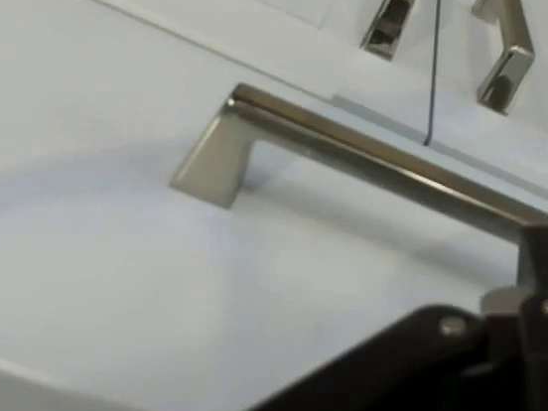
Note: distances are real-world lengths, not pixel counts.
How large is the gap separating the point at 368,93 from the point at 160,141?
0.11 meters

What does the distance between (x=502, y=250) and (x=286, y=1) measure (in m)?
0.19

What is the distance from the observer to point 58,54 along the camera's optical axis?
0.26m

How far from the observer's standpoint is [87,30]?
0.28 meters

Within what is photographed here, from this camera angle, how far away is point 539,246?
0.483 feet

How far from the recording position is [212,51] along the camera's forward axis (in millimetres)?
298

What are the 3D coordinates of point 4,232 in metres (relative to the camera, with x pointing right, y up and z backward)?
(-0.062, -0.006, -0.188)

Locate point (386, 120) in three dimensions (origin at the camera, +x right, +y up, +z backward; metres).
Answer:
(0.046, 0.035, -0.297)

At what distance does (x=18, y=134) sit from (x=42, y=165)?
0.01 meters

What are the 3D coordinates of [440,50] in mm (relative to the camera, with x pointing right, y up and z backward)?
(93, 88, -401)

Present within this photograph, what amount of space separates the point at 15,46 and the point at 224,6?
10.4 centimetres

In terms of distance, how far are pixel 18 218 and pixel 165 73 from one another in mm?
96

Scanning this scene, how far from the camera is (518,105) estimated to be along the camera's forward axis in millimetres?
383

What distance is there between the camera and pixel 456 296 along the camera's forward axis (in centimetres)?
21.7

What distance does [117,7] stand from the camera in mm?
301

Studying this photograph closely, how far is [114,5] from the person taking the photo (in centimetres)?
30.1

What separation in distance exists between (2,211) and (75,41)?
0.10m

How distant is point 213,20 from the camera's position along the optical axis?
31.7 centimetres
